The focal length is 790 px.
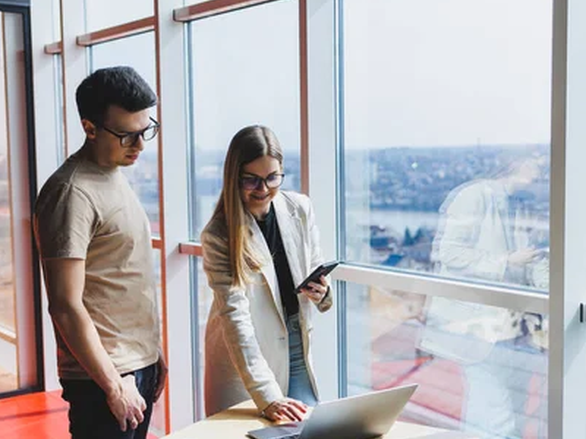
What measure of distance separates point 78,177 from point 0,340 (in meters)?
3.99

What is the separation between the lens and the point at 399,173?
326 cm

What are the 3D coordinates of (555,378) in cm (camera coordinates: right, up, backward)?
(84, -51, -250)

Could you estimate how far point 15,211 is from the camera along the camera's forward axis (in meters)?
5.78

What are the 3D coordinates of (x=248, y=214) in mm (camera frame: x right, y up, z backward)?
(-142, 16, -2519)

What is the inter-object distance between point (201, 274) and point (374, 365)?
1.43 meters

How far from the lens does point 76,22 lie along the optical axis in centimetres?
542

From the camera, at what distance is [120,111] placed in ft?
7.51

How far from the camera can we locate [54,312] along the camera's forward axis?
2.20 meters

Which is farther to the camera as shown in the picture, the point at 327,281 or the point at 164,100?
the point at 164,100

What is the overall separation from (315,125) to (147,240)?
1.19 meters

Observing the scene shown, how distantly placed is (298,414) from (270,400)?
98 mm

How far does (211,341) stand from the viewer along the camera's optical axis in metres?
2.61

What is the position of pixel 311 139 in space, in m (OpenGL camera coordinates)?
(0.08, 0.34, -3.39)

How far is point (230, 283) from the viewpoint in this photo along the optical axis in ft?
8.06

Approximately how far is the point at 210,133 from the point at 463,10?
1.89 m

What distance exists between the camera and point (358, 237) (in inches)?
137

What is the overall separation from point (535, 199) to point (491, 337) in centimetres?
56

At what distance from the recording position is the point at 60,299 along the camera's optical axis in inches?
86.0

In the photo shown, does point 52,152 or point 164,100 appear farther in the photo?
point 52,152

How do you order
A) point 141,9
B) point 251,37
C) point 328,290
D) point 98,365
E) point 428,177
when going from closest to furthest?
point 98,365 < point 328,290 < point 428,177 < point 251,37 < point 141,9

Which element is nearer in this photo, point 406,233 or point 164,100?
point 406,233

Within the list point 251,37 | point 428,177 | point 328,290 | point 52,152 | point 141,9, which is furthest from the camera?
point 52,152
